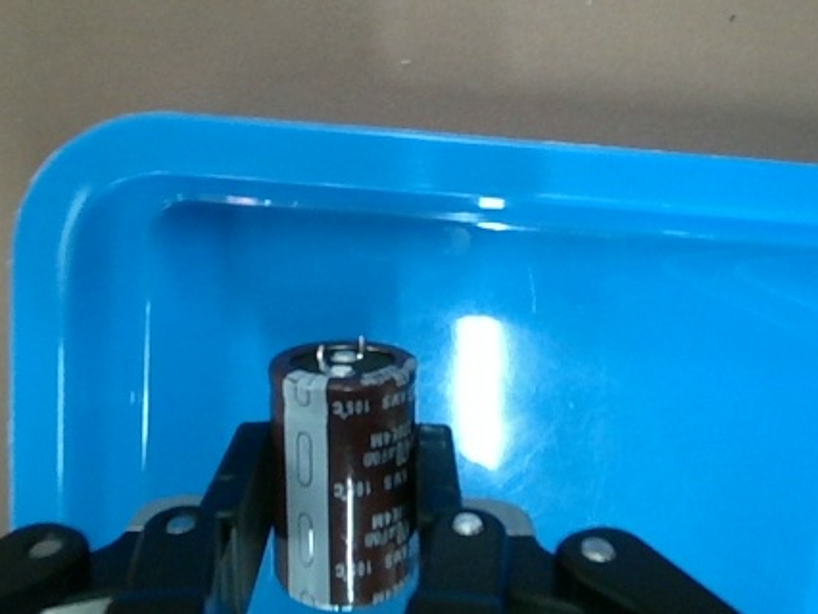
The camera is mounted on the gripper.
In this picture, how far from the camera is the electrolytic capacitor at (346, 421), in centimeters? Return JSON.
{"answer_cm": 13.7}
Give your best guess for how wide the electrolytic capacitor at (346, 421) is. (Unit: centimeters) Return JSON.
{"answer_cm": 2.6}
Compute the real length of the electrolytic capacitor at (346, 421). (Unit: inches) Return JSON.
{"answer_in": 2.0}
